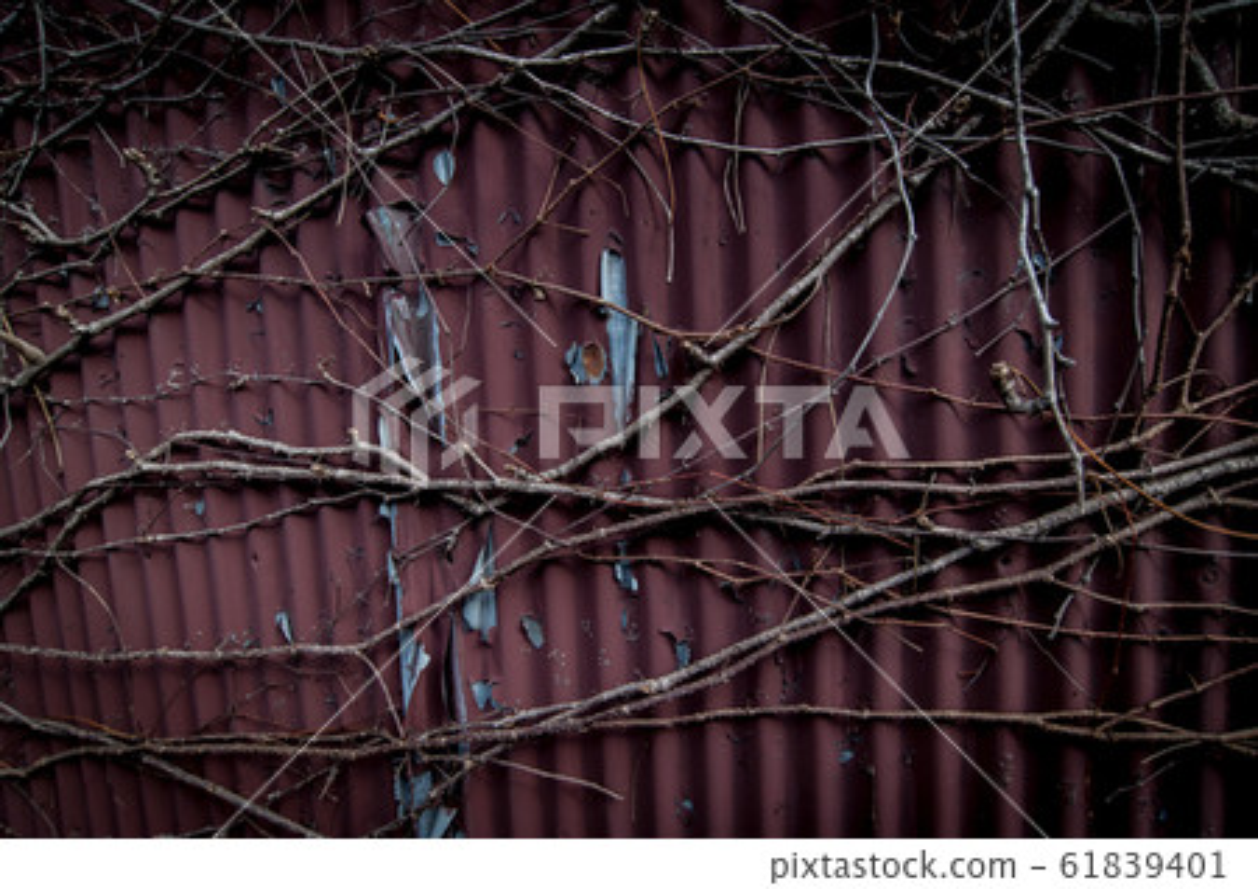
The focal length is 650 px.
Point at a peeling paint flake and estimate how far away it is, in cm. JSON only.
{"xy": [619, 334], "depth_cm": 81.1}
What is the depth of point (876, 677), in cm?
79.8
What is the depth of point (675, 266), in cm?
80.3
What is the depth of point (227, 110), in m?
0.887
